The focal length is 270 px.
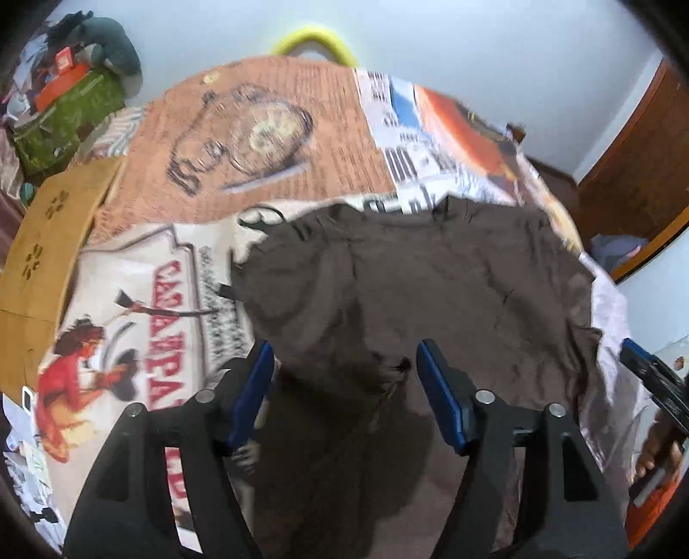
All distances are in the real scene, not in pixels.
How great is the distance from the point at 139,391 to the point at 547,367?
0.325 m

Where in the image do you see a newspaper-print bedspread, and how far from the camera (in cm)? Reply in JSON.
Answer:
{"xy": [267, 142], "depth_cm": 32.4}

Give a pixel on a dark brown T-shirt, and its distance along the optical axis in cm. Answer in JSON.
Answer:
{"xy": [431, 293], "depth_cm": 19.5}

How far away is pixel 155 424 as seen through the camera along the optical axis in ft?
0.187

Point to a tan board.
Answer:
(48, 241)

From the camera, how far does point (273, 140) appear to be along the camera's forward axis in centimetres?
32.4

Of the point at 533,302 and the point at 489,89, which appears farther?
the point at 489,89

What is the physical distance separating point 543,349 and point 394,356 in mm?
139

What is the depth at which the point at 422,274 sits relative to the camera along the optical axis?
0.207 metres

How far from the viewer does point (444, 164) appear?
290 mm

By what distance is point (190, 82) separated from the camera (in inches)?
13.06

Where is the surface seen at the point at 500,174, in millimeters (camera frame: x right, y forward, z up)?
(272, 379, 182)

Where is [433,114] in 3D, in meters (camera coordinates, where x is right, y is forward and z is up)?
(0.165, 0.405, 0.307)

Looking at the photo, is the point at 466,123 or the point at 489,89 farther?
the point at 489,89

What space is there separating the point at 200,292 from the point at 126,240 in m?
0.144

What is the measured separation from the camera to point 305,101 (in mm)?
355

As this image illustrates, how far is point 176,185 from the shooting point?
28.4cm

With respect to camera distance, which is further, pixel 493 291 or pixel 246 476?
pixel 493 291

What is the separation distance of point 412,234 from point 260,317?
0.495ft

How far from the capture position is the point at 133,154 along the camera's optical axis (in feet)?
0.962
